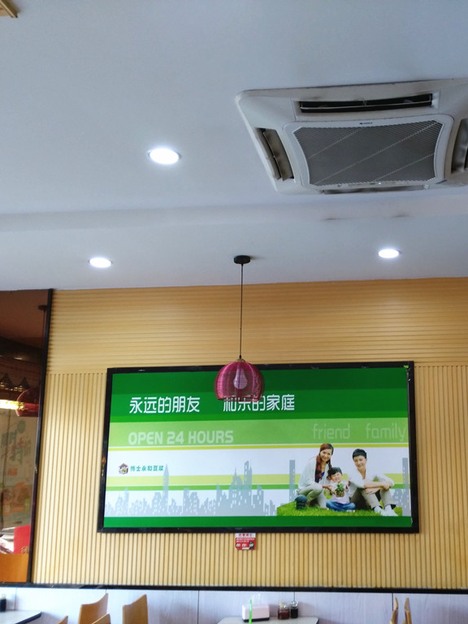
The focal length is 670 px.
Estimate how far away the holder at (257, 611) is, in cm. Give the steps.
Edges: (241, 613), (269, 612)
Physical size ≈ 17.4 cm
Size in the image = √((269 - 241)² + (613 - 612)²) = 28 px
Distance from the camera = focal length · physical size / size in the image = 670 · 17.4 / 28 = 416.4 cm
